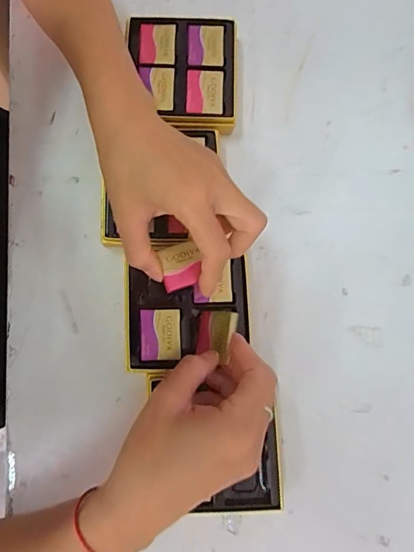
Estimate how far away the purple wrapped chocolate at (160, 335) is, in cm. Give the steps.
Endpoints: (160, 309), (160, 360)
Physical size ≈ 4.0 cm
Apparent size = 360 - 309 = 51 px
Focal length ≈ 430 px
Depth = focal length · physical size / apparent size = 430 · 4.0 / 51 = 33.7 cm
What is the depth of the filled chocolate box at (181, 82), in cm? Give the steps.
Endpoints: (181, 18), (181, 128)
Physical size ≈ 9.8 cm
Apparent size = 128 - 18 = 110 px
Depth = focal length · physical size / apparent size = 430 · 9.8 / 110 = 38.3 cm
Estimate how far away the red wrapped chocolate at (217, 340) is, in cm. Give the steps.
Endpoints: (231, 311), (220, 363)
Physical size ≈ 3.9 cm
Apparent size = √((231 - 220)² + (363 - 311)²) = 53 px
Depth = focal length · physical size / apparent size = 430 · 3.9 / 53 = 31.6 cm
